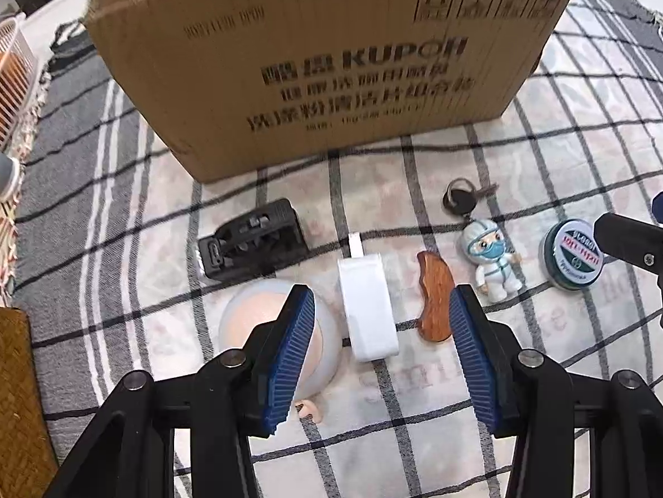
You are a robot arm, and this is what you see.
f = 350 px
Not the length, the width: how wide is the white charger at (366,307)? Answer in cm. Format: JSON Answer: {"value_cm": 2.2}
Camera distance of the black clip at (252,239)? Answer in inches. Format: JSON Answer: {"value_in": 7.3}
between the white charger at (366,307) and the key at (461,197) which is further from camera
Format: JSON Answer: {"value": "key"}
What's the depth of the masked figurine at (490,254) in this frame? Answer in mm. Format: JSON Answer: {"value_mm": 199}
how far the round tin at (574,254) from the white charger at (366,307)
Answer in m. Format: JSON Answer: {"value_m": 0.146}
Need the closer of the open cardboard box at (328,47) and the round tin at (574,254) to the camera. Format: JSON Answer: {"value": "open cardboard box"}
